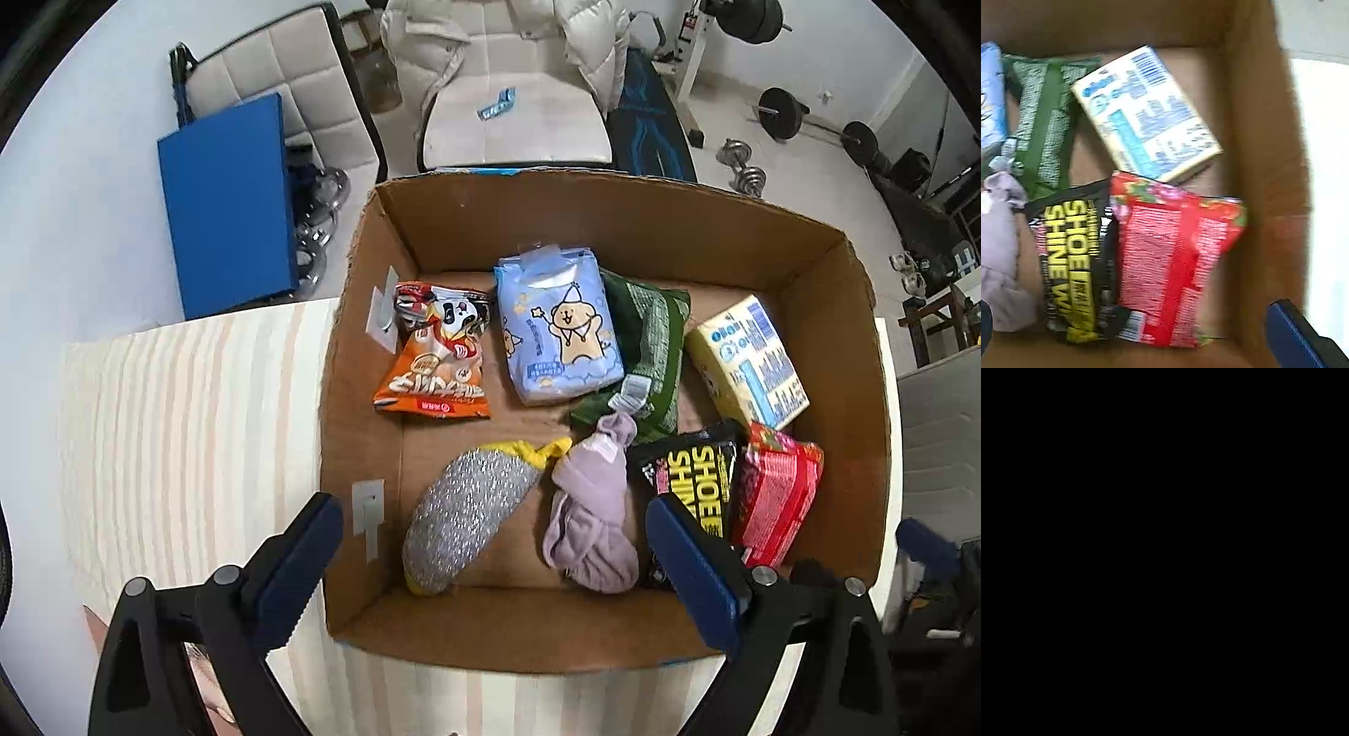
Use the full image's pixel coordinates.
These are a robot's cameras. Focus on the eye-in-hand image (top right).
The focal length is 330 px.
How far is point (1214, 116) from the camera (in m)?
0.239
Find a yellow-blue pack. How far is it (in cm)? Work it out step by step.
Pixel: (1145, 114)
Edge pixels: (1105, 146), (1186, 94)
Size in the image = √((1186 - 1105)² + (146 - 94)²) = 96 px
Real size ≈ 6.0 cm
Depth = focal length · real size / size in the image = 330 · 6.0 / 96 = 20.6 cm
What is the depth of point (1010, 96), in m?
0.239
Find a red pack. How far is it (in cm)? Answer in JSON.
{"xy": [1175, 261], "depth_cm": 17.9}
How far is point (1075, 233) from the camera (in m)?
0.204
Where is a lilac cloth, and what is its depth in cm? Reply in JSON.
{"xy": [991, 255], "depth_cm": 21.0}
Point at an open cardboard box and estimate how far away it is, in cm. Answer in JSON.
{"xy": [1273, 101], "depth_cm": 15.6}
